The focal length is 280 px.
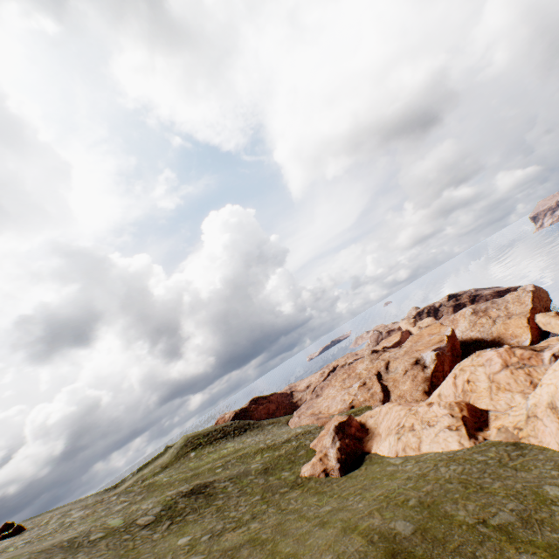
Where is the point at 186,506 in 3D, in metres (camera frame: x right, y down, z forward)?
(-7.98, 19.45, 23.98)

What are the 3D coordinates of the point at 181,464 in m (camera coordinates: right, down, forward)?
(-17.61, 33.11, 50.09)

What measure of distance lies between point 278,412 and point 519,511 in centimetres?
6934

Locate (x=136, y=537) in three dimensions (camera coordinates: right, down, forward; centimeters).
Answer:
(-1019, 1841, 1994)

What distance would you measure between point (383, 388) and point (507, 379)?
2414 cm

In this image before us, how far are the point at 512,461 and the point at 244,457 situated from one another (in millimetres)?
31508

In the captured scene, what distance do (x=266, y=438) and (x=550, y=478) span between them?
40.9m

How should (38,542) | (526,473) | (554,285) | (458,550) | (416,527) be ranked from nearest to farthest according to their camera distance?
1. (458,550)
2. (416,527)
3. (526,473)
4. (38,542)
5. (554,285)

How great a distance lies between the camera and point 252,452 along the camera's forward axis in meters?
39.5

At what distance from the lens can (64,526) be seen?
28.4 metres

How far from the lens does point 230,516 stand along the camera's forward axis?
21.1m

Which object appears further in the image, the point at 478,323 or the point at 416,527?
the point at 478,323

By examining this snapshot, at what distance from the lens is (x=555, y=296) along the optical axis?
71.3 m

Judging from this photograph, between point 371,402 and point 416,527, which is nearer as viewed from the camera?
point 416,527

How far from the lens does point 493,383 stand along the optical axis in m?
26.8

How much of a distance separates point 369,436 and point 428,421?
859cm

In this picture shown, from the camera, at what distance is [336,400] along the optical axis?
177ft

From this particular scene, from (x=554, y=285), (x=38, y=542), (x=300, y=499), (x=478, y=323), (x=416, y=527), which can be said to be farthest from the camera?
(x=554, y=285)

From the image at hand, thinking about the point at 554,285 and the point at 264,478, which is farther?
the point at 554,285

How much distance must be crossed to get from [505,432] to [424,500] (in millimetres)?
10096

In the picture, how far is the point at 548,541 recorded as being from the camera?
10.3 meters

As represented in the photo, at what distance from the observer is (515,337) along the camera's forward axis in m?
54.4

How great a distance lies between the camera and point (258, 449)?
132 ft
